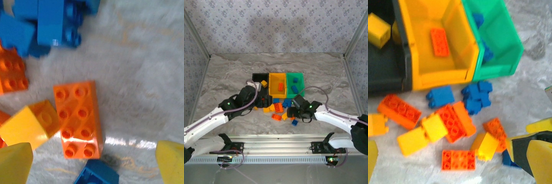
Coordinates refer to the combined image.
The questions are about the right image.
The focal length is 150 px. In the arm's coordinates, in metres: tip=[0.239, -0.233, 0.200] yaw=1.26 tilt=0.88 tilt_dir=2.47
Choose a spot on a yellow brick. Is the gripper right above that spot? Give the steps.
Yellow brick: at (486, 145)
Spot straight below the gripper: (412, 148)
Offset right in the image ≈ 0.133 m
Offset up in the image ≈ 0.005 m
Image right, in the arm's axes = (cos(yaw), sin(yaw)) = (cos(1.26), sin(1.26)) = (0.306, 0.952)
Image up, in the arm's axes = (-sin(yaw), cos(yaw)) = (-0.952, 0.306)
Move = offset right × image right + offset up × image up = 0.133 × (0.306, 0.952) + 0.005 × (-0.952, 0.306) = (0.036, 0.128) m
Target = tip + move = (0.239, -0.233) + (0.036, 0.128) = (0.275, -0.105) m
Distance to move = √(0.036² + 0.128²) = 0.133 m
Lined up (within 0.02 m)? 0.133 ≥ 0.02, so no
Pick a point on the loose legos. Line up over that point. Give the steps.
Loose legos: at (452, 126)
Spot straight below the gripper: (412, 148)
Offset right in the image ≈ 0.070 m
Offset up in the image ≈ 0.038 m
Image right, in the arm's axes = (cos(yaw), sin(yaw)) = (cos(1.26), sin(1.26)) = (0.306, 0.952)
Image up, in the arm's axes = (-sin(yaw), cos(yaw)) = (-0.952, 0.306)
Move = offset right × image right + offset up × image up = 0.070 × (0.306, 0.952) + 0.038 × (-0.952, 0.306) = (-0.015, 0.078) m
Target = tip + move = (0.239, -0.233) + (-0.015, 0.078) = (0.224, -0.155) m
Distance to move = √((-0.015)² + 0.078²) = 0.079 m
Lined up before the move (within 0.02 m)? 0.079 ≥ 0.02, so no
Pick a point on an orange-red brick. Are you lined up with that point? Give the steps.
Orange-red brick: at (458, 160)
Spot straight below the gripper: (412, 148)
Offset right in the image ≈ 0.083 m
Offset up in the image ≈ -0.019 m
Image right, in the arm's axes = (cos(yaw), sin(yaw)) = (cos(1.26), sin(1.26)) = (0.306, 0.952)
Image up, in the arm's axes = (-sin(yaw), cos(yaw)) = (-0.952, 0.306)
Move = offset right × image right + offset up × image up = 0.083 × (0.306, 0.952) + (-0.019) × (-0.952, 0.306) = (0.043, 0.073) m
Target = tip + move = (0.239, -0.233) + (0.043, 0.073) = (0.282, -0.160) m
Distance to move = √(0.043² + 0.073²) = 0.085 m
Lined up (within 0.02 m)? 0.085 ≥ 0.02, so no
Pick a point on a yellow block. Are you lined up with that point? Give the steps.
Yellow block: at (374, 29)
Spot straight below the gripper: (412, 148)
Offset right in the image ≈ -0.081 m
Offset up in the image ≈ 0.189 m
Image right, in the arm's axes = (cos(yaw), sin(yaw)) = (cos(1.26), sin(1.26)) = (0.306, 0.952)
Image up, in the arm's axes = (-sin(yaw), cos(yaw)) = (-0.952, 0.306)
Move = offset right × image right + offset up × image up = -0.081 × (0.306, 0.952) + 0.189 × (-0.952, 0.306) = (-0.205, -0.019) m
Target = tip + move = (0.239, -0.233) + (-0.205, -0.019) = (0.034, -0.252) m
Distance to move = √((-0.205)² + (-0.019)²) = 0.206 m
Lined up (within 0.02 m)? 0.206 ≥ 0.02, so no
